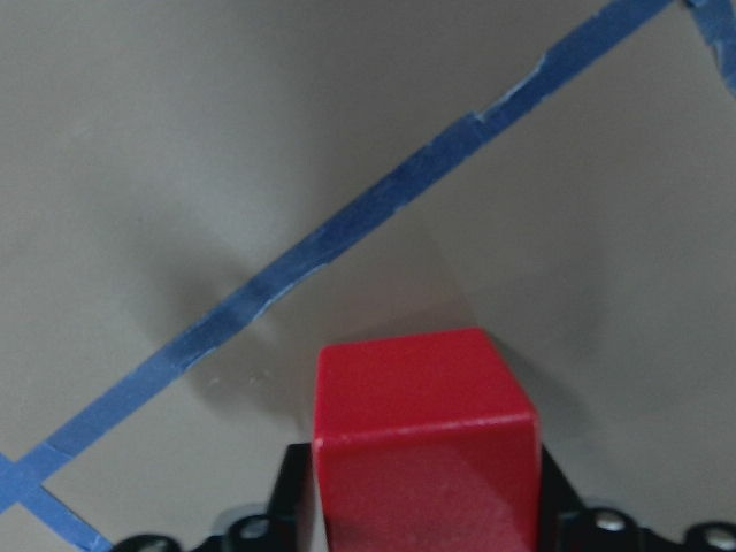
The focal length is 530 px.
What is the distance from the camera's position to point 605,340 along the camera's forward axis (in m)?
0.16

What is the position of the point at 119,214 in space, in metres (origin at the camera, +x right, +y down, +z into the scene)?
(-0.068, -0.017, 0.143)

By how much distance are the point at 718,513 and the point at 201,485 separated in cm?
17.7

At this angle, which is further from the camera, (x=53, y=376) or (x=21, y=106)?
(x=53, y=376)

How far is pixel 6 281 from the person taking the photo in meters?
0.15

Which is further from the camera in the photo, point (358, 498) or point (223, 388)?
point (223, 388)

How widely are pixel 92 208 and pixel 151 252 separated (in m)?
0.02

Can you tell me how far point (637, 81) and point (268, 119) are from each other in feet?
0.32

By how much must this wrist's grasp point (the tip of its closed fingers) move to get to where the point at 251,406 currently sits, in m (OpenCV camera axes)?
(-0.049, -0.018, 0.002)

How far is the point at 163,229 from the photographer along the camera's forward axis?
0.475 ft

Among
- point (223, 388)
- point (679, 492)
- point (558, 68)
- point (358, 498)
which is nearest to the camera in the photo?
point (358, 498)

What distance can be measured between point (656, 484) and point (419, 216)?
0.12 metres

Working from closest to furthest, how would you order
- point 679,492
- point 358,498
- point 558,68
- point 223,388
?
point 358,498 → point 558,68 → point 223,388 → point 679,492

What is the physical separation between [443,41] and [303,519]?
0.403ft

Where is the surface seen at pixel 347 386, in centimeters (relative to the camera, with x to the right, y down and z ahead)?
(-0.6, 2.7, 13.0)

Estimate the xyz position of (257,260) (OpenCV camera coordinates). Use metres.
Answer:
(-0.032, -0.005, 0.149)

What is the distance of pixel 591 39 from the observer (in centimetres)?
13.7

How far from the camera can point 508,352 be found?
0.16 metres

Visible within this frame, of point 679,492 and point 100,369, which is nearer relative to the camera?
point 100,369

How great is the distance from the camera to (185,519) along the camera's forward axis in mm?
173

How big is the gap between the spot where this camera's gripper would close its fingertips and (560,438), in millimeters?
51

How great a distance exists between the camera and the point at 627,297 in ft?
0.52

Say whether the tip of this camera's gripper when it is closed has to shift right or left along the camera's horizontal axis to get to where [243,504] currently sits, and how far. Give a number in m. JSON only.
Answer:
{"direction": "left", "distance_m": 0.054}

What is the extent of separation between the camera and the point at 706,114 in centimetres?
14.4

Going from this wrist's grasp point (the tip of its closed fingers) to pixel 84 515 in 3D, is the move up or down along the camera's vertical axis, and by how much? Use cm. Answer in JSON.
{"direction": "down", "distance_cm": 1.9}

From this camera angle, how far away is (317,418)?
121 mm

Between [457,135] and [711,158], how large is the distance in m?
0.07
